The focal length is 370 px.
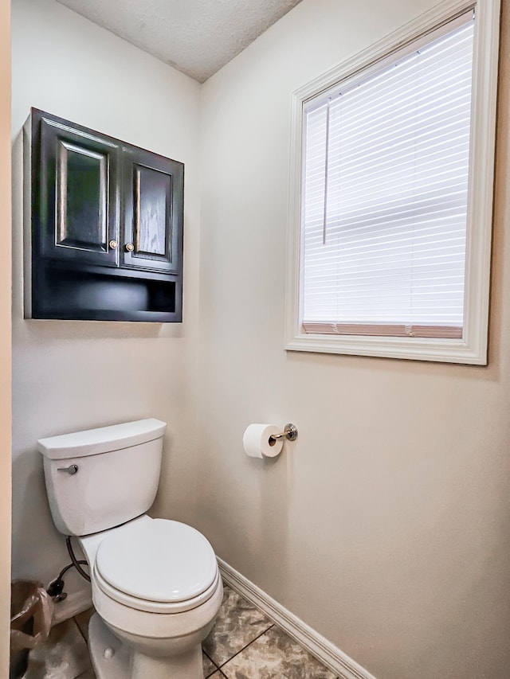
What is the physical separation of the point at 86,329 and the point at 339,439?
1174 millimetres

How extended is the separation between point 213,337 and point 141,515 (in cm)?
90

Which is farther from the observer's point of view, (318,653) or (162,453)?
(162,453)

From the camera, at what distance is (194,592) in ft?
3.71

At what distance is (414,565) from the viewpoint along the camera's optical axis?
3.85 ft

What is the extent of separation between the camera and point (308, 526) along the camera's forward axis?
149 cm

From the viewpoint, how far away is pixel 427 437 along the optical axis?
45.1 inches

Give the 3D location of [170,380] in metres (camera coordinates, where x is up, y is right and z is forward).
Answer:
(-0.22, -0.45, 1.94)

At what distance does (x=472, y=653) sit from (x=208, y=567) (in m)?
0.80

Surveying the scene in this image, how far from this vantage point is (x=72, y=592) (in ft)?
5.33

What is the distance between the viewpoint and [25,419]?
1483mm

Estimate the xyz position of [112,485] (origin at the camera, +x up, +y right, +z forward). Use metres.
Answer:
(-0.60, -0.59, 1.53)

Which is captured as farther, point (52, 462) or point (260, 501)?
point (260, 501)

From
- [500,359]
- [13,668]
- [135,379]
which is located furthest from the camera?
[135,379]

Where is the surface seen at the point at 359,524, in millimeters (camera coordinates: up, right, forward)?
(-659, 374, 1321)

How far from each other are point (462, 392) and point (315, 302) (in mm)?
627

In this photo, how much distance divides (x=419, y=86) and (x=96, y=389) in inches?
66.5

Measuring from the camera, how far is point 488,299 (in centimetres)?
101

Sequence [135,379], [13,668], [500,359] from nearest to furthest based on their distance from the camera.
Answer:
[500,359] → [13,668] → [135,379]

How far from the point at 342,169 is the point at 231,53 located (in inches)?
37.1

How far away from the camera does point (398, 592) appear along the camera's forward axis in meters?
1.21

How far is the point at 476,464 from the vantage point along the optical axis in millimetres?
1043
